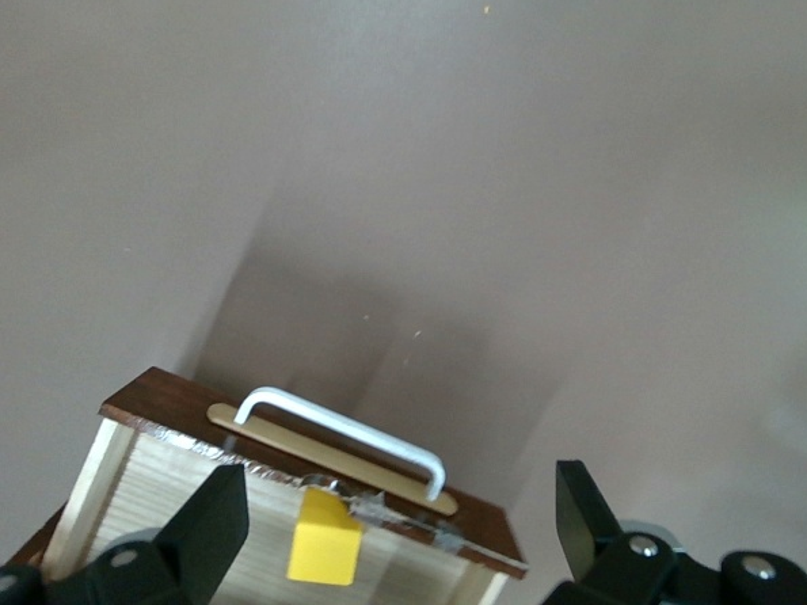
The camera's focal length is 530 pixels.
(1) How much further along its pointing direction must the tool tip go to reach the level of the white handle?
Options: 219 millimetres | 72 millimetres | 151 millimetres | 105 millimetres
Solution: 219 millimetres
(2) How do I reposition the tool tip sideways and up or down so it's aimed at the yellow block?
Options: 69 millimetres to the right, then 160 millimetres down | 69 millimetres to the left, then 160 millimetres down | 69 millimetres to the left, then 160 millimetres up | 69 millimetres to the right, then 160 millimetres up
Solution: 69 millimetres to the left, then 160 millimetres down
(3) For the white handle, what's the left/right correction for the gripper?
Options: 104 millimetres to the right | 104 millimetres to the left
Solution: 104 millimetres to the left
